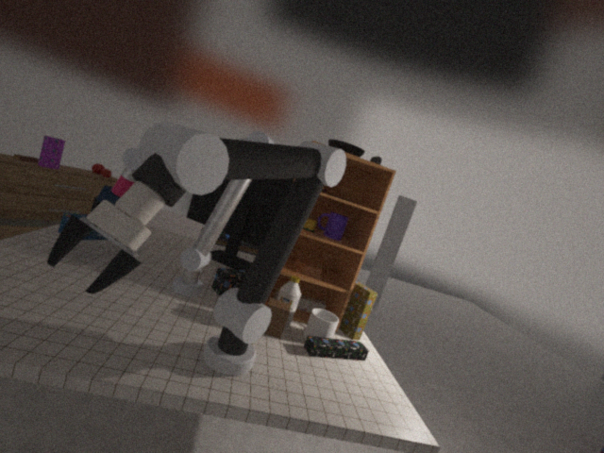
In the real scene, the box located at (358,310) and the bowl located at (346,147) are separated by 56 centimetres, point to point.
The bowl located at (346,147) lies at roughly 108 centimetres from the camera.
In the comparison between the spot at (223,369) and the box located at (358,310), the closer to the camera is the spot at (223,369).
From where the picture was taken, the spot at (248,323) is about 68 centimetres away.
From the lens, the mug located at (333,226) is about 114 centimetres away.
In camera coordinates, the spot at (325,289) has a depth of 131 centimetres.
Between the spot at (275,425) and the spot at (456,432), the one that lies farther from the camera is the spot at (456,432).
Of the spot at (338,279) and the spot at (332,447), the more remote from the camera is the spot at (332,447).
